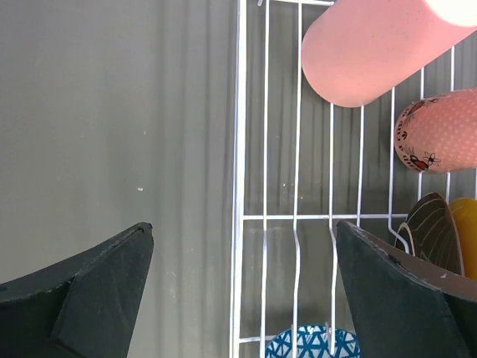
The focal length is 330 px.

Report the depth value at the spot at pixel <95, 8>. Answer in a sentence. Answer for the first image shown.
Looking through the camera, the spot at pixel <95, 8> is about 277 millimeters away.

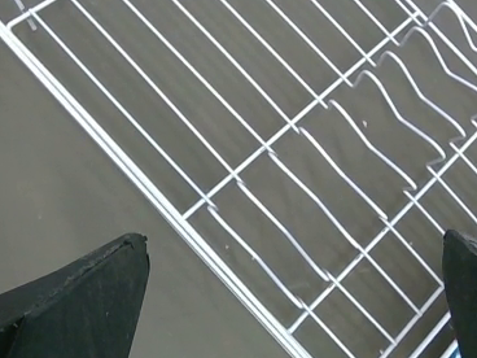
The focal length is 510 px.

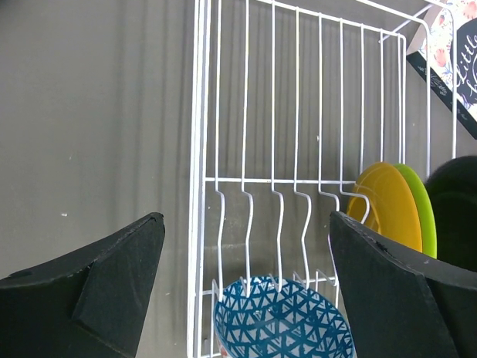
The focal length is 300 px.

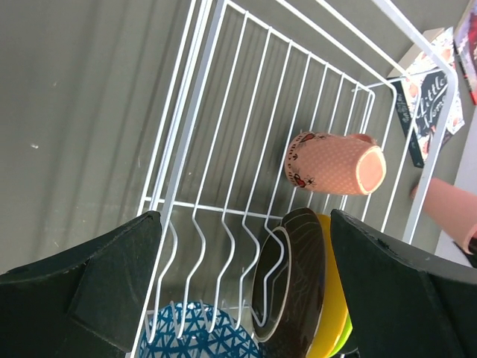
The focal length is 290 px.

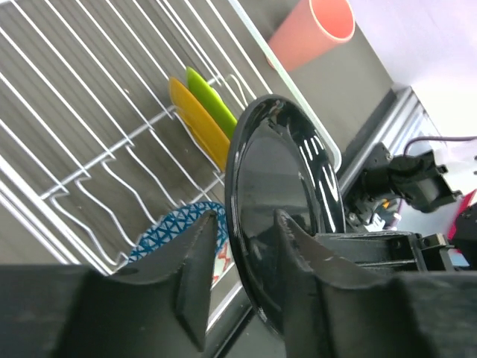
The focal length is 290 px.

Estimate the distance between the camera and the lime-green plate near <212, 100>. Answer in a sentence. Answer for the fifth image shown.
The lime-green plate near <212, 100> has a depth from the camera of 280 millimeters.

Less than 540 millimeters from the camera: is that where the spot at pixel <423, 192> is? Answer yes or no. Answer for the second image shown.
yes

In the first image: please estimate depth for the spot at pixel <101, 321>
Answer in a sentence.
The estimated depth of the spot at pixel <101, 321> from the camera is 97 millimeters.

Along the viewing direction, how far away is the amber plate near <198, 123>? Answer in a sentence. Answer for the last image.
Relative to the camera, the amber plate near <198, 123> sits at a depth of 282 millimeters.

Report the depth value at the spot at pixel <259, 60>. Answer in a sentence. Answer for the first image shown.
The range from the camera to the spot at pixel <259, 60> is 299 millimeters.

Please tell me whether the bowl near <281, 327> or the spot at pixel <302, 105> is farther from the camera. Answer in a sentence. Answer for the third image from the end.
In terms of distance to the camera, between the bowl near <281, 327> and the spot at pixel <302, 105> the larger belongs to the spot at pixel <302, 105>.

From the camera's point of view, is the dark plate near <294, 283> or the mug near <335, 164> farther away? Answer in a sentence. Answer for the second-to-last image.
Between the mug near <335, 164> and the dark plate near <294, 283>, the one lying at greater depth is the mug.

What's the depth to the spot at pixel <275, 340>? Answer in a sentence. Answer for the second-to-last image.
The range from the camera to the spot at pixel <275, 340> is 244 millimeters.

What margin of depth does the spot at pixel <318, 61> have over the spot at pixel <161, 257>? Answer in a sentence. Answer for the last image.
Relative to the camera, the spot at pixel <318, 61> is deeper than the spot at pixel <161, 257> by 473 millimeters.

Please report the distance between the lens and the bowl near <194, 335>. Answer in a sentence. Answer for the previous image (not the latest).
The bowl near <194, 335> has a depth from the camera of 296 millimeters.

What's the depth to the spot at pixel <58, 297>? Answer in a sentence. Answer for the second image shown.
The spot at pixel <58, 297> appears at a camera distance of 99 millimeters.

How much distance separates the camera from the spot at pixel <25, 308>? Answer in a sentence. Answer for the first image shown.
The spot at pixel <25, 308> sits 65 millimeters from the camera.

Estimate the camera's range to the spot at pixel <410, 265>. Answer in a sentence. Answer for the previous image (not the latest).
The estimated depth of the spot at pixel <410, 265> from the camera is 77 millimeters.

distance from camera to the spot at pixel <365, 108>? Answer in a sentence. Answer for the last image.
From the lens, the spot at pixel <365, 108> is about 608 millimeters away.

